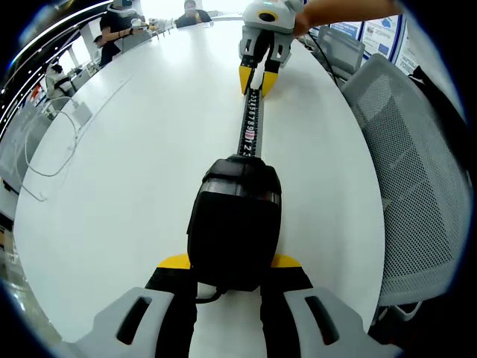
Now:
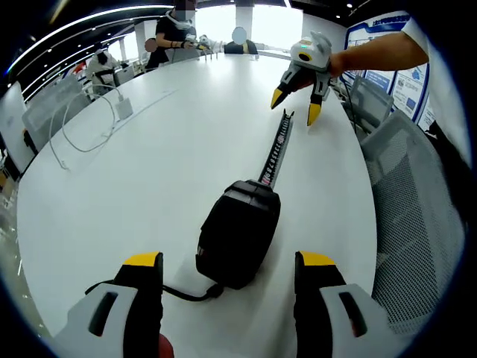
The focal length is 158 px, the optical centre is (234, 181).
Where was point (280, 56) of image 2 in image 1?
[236, 18]
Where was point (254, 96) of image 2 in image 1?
[216, 62]
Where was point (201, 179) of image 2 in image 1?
[178, 166]
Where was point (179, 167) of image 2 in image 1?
[152, 158]
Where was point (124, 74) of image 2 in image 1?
[80, 79]
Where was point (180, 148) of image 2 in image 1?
[148, 136]
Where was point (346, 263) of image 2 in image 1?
[354, 221]
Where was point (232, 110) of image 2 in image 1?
[196, 81]
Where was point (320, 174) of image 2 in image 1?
[306, 132]
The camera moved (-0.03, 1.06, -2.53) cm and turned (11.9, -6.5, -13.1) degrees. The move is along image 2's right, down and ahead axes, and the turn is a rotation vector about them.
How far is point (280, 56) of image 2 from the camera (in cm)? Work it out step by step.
Match in image 1: (236, 18)
Lens distortion: too large to triangulate
Depth ≈ 216.3 cm
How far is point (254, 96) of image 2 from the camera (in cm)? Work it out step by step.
Match in image 1: (216, 62)
Lens distortion: too large to triangulate
Depth ≈ 42.2 cm
